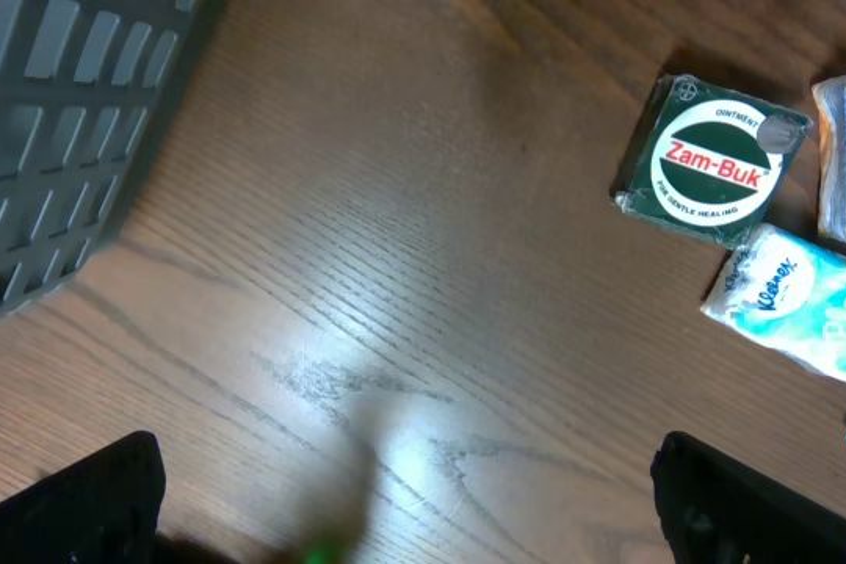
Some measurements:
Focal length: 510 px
what in-plane offset gets the end effector aligned with the dark green Zam-Buk tin located at (721, 141) in the wrist cam view
Tell me briefly.
143 mm right and 30 mm up should do it.
gripper has to go left to reach the light blue packet located at (804, 300)? Write 1 for yes and 0 for no.
0
Would the light blue packet located at (804, 300) remain out ahead of the end effector after it moves 70 mm forward? Write 1 for yes and 0 for no.
1
